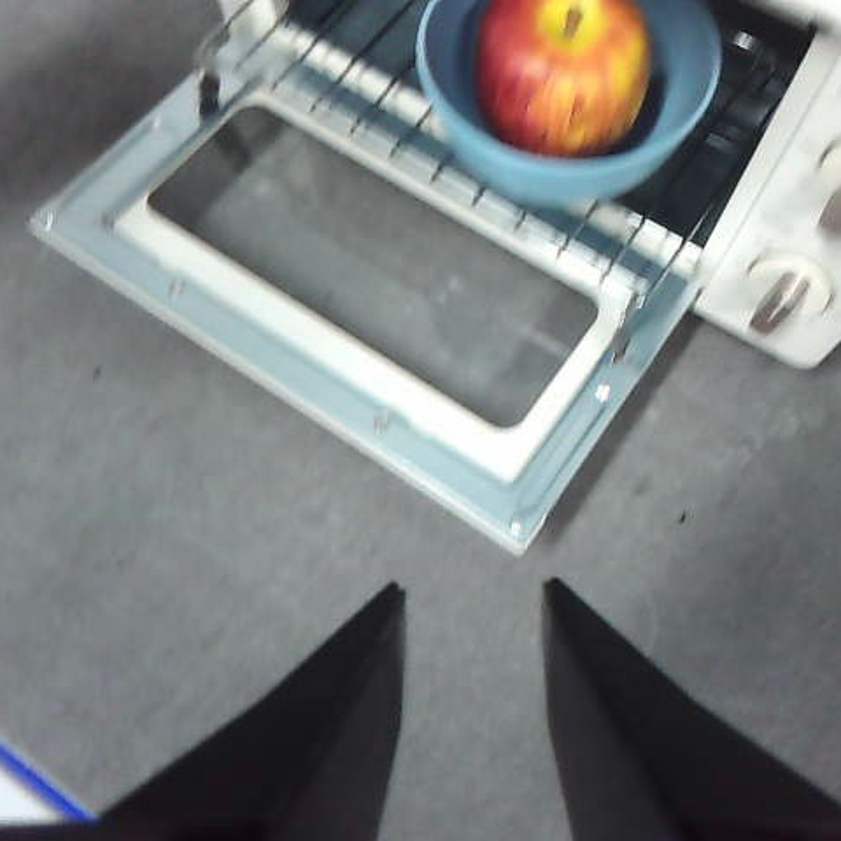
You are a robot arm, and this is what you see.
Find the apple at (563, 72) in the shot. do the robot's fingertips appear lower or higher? lower
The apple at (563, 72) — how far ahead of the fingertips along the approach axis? about 22.7 cm
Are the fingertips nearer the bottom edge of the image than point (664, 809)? no
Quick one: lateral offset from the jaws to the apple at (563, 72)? right: 3.5 cm
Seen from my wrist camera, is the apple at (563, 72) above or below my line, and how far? up: 8.6 cm
